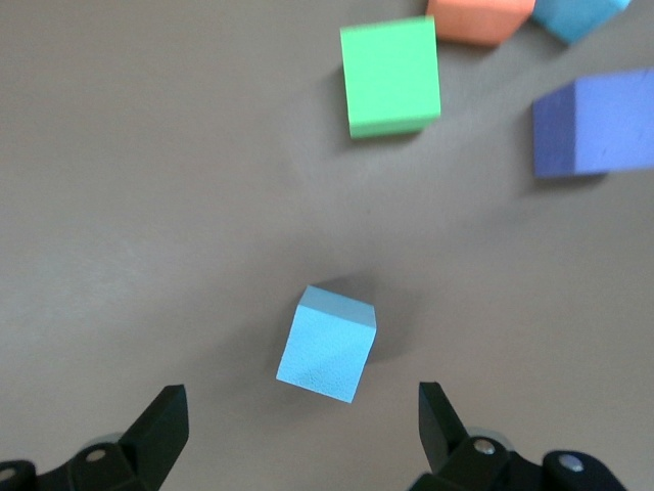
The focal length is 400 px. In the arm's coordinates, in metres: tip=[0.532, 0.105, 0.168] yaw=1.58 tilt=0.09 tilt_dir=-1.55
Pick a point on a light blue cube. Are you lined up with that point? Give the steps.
Light blue cube: pixel (570, 19)
Spot straight below the gripper: (327, 313)
Error right in the image ≈ 0.173 m
Error up in the image ≈ 0.204 m
Image right, in the arm's axes = (cos(yaw), sin(yaw)) = (cos(1.58), sin(1.58)) = (-0.009, 1.000)
Image up, in the arm's axes = (-sin(yaw), cos(yaw)) = (-1.000, -0.009)
Move = error right * image right + error up * image up = 0.173 * (-0.009, 1.000) + 0.204 * (-1.000, -0.009) = (-0.206, 0.171) m
Goal = tip + move = (0.532, 0.105) + (-0.206, 0.171) = (0.326, 0.276) m
Distance to move = sqrt((-0.206)^2 + 0.171^2) = 0.268 m
Lined up (within 0.02 m)? 0.268 >= 0.02, so no
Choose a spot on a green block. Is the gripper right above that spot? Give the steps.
Green block: pixel (389, 56)
Spot straight below the gripper: (327, 313)
Error right in the image ≈ 0.043 m
Error up in the image ≈ 0.172 m
Image right, in the arm's axes = (cos(yaw), sin(yaw)) = (cos(1.58), sin(1.58)) = (-0.009, 1.000)
Image up, in the arm's axes = (-sin(yaw), cos(yaw)) = (-1.000, -0.009)
Move = error right * image right + error up * image up = 0.043 * (-0.009, 1.000) + 0.172 * (-1.000, -0.009) = (-0.172, 0.041) m
Goal = tip + move = (0.532, 0.105) + (-0.172, 0.041) = (0.360, 0.146) m
Distance to move = sqrt((-0.172)^2 + 0.041^2) = 0.177 m
Lined up (within 0.02 m)? 0.177 >= 0.02, so no
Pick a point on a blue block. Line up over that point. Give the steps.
Blue block: pixel (334, 326)
Spot straight below the gripper: (327, 313)
Error right in the image ≈ 0.006 m
Error up in the image ≈ -0.008 m
Image right, in the arm's axes = (cos(yaw), sin(yaw)) = (cos(1.58), sin(1.58)) = (-0.009, 1.000)
Image up, in the arm's axes = (-sin(yaw), cos(yaw)) = (-1.000, -0.009)
Move = error right * image right + error up * image up = 0.006 * (-0.009, 1.000) + (-0.008) * (-1.000, -0.009) = (0.008, 0.006) m
Goal = tip + move = (0.532, 0.105) + (0.008, 0.006) = (0.540, 0.111) m
Distance to move = sqrt(0.008^2 + 0.006^2) = 0.010 m
Lined up already (within 0.02 m)? 0.010 < 0.02, so yes
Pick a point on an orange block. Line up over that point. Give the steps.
Orange block: pixel (486, 23)
Spot straight below the gripper: (327, 313)
Error right in the image ≈ 0.112 m
Error up in the image ≈ 0.200 m
Image right, in the arm's axes = (cos(yaw), sin(yaw)) = (cos(1.58), sin(1.58)) = (-0.009, 1.000)
Image up, in the arm's axes = (-sin(yaw), cos(yaw)) = (-1.000, -0.009)
Move = error right * image right + error up * image up = 0.112 * (-0.009, 1.000) + 0.200 * (-1.000, -0.009) = (-0.201, 0.110) m
Goal = tip + move = (0.532, 0.105) + (-0.201, 0.110) = (0.331, 0.215) m
Distance to move = sqrt((-0.201)^2 + 0.110^2) = 0.229 m
Lined up already (within 0.02 m)? 0.229 >= 0.02, so no
